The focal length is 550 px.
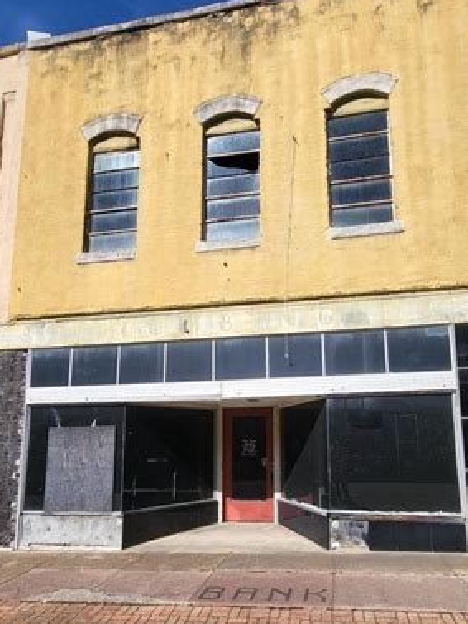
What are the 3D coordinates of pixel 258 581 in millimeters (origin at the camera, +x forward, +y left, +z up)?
(6240, -294, -3221)

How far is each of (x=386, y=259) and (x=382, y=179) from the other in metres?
1.46

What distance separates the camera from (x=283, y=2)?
10.6 metres

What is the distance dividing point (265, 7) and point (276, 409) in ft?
24.1

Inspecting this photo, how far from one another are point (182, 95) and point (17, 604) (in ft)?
28.6

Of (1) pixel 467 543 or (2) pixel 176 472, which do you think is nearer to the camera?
(1) pixel 467 543

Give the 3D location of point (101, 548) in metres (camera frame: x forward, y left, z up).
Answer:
(8.63, 2.14, -3.83)

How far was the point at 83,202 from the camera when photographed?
1069 centimetres

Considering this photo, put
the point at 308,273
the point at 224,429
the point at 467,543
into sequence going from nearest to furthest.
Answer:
the point at 467,543 → the point at 308,273 → the point at 224,429

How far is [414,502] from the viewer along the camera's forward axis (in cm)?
768

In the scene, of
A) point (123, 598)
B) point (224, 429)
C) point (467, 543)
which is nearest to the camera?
point (123, 598)

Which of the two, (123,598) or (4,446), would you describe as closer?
(123,598)

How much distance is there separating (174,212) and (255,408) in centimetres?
397

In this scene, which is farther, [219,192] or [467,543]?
[219,192]

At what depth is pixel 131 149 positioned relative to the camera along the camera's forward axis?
35.9 feet

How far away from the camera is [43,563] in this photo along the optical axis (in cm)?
790

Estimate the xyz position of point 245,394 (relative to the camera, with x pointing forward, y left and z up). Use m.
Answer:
(8.93, -0.20, -1.37)

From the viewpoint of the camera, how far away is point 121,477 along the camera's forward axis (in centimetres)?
896

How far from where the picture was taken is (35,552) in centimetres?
888

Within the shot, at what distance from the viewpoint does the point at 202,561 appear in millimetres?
7331

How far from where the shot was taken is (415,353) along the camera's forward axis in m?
8.31

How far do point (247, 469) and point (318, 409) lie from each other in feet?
8.67

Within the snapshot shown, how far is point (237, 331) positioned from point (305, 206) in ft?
7.84
